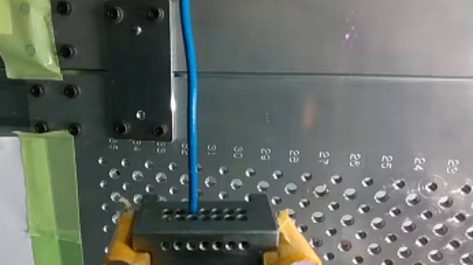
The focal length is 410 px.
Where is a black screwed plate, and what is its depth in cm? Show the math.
Position in the image: (138, 67)
Endpoints: (107, 72), (172, 69)
Size in the image = √((172 - 107)² + (72 - 69)²) = 65 px
Physical size ≈ 5.0 cm
Distance from the camera = focal length × physical size / size in the image = 410 × 5.0 / 65 = 31.5 cm
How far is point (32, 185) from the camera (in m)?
0.356
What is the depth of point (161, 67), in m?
0.293
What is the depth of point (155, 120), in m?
0.306
